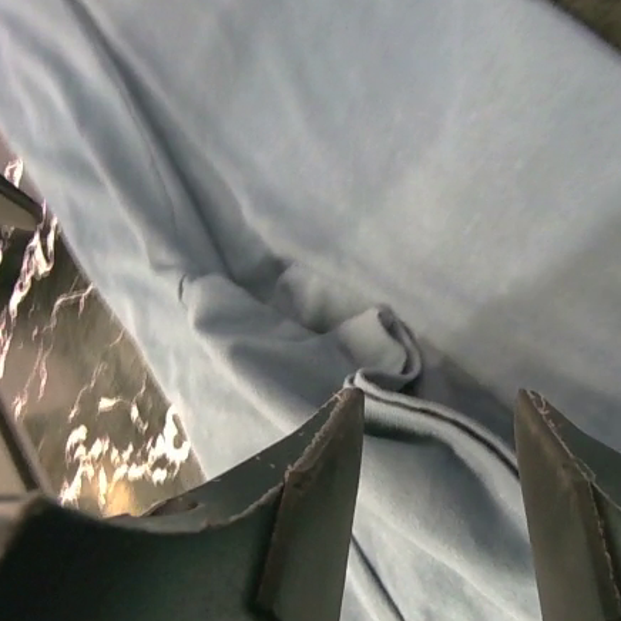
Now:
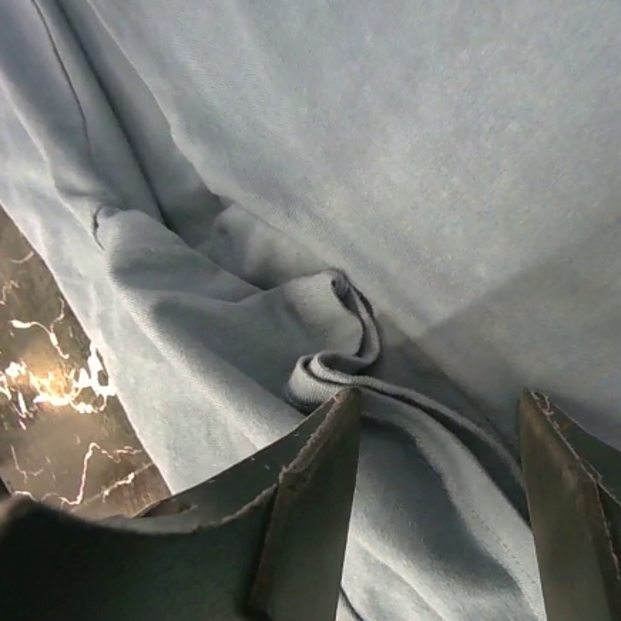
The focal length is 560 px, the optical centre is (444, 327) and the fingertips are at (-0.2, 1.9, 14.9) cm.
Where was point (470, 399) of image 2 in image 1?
[502, 405]
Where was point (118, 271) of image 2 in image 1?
[200, 323]
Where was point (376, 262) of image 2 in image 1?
[415, 294]
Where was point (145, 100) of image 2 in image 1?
[221, 190]
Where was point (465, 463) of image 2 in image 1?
[496, 465]
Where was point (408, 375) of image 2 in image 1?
[445, 389]
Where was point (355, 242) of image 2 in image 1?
[396, 280]
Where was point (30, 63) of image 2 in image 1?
[132, 173]
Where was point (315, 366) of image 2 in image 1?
[358, 382]
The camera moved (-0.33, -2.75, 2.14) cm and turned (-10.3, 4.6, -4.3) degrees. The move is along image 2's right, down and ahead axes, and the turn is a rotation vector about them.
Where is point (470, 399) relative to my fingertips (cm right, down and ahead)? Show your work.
In image 1: (502, 405)
Lens distortion: small
Without the rotation = (502, 405) rotated by (10.3, -4.6, 4.3) degrees = (454, 306)
Shift in y = 306 − 399 = -93 px
Pixels from centre = 306 − 327 = -21 px
Depth = (focal length × move down − pixels from centre × move ahead) ÷ shift = (560 × (-2.75) − (-21) × 2.14) ÷ (-93) = (-1540 − (-44.94)) ÷ (-93) = -1495.06 ÷ (-93) = 16.1 cm
Right of the camera = (x − centre x) × depth ÷ focal length = (470 − 444) × 16.1 ÷ 560 = 0.7 cm
Down from the camera = (y − centre y) × depth ÷ focal length = (399 − 327) × 16.1 ÷ 560 = 2.1 cm
From the fingertips = (right, down, depth) − fingertips = (0.7, 2.1, 16.1) − (-0.2, 1.9, 14.9) = (0.9, 0.2, 1.2) cm
Between the fingers? maybe
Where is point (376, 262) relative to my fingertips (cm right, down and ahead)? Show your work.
In image 1: (415, 294)
Lens distortion: small
Without the rotation = (415, 294) rotated by (10.3, -4.6, 4.3) degrees = (375, 186)
Shift in y = 186 − 262 = -76 px
Pixels from centre = 186 − 327 = -141 px
Depth = (focal length × move down − pixels from centre × move ahead) ÷ shift = (560 × (-2.75) − (-141) × 2.14) ÷ (-76) = (-1540 − (-301.74)) ÷ (-76) = -1238.26 ÷ (-76) = 16.3 cm
Right of the camera = (x − centre x) × depth ÷ focal length = (376 − 444) × 16.3 ÷ 560 = -2.0 cm
Down from the camera = (y − centre y) × depth ÷ focal length = (262 − 327) × 16.3 ÷ 560 = -1.9 cm
From the fingertips = (right, down, depth) − fingertips = (-2.0, -1.9, 16.3) − (-0.2, 1.9, 14.9) = (-1.8, -3.8, 1.4) cm
Between the fingers? no
